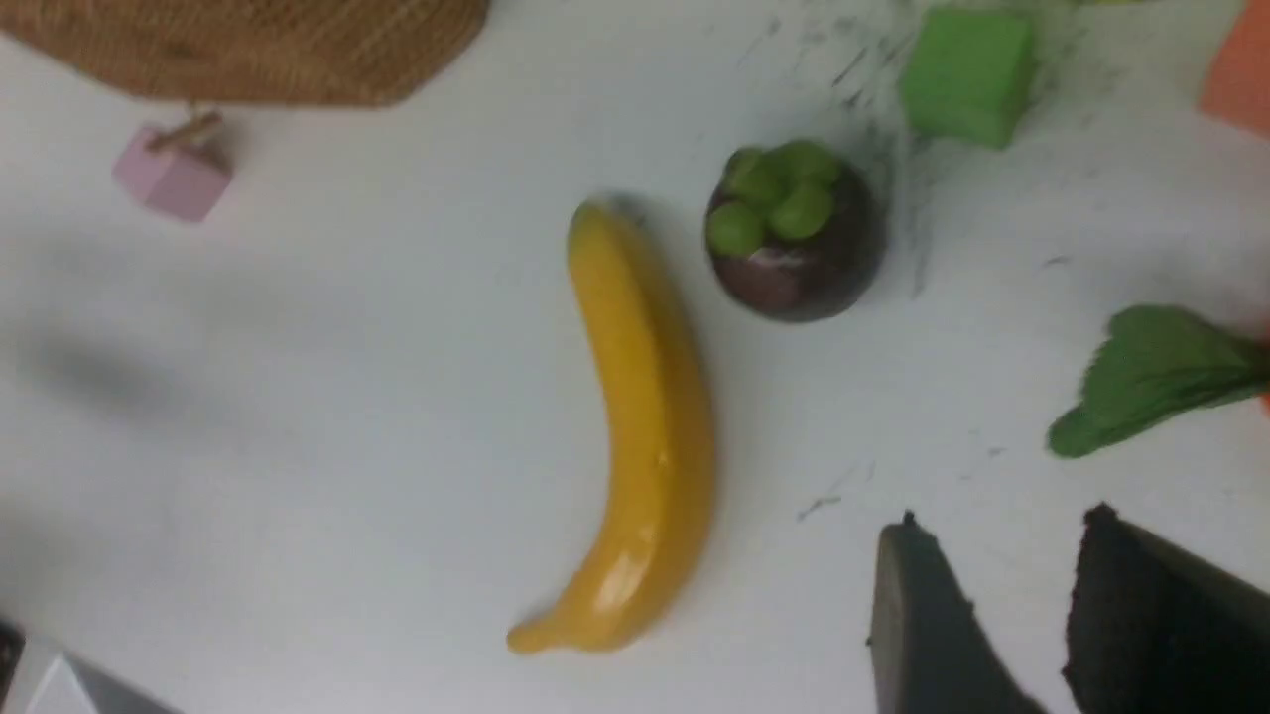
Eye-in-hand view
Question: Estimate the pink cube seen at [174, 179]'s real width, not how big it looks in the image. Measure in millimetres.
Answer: It measures about 37 mm.

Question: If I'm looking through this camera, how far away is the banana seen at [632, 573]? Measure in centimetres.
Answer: Roughly 31.9 cm.

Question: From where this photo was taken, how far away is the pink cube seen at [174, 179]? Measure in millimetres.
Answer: That's 461 mm.

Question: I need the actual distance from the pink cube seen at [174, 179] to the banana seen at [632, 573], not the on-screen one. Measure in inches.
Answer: That's roughly 12.8 in.

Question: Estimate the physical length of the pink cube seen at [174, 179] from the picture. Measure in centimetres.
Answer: Probably 5.2 cm.

